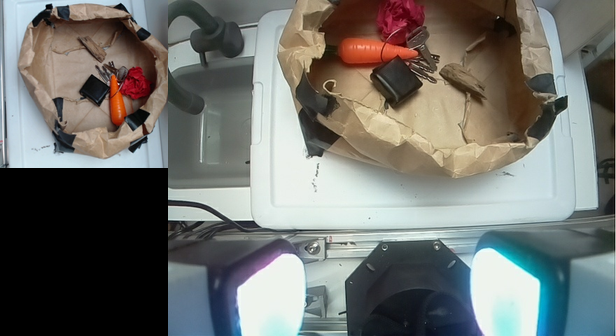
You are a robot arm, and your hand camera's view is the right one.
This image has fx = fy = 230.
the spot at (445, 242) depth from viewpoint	289 millimeters
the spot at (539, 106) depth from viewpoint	186 millimeters
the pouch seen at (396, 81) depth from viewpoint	271 millimeters
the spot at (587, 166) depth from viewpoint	295 millimeters
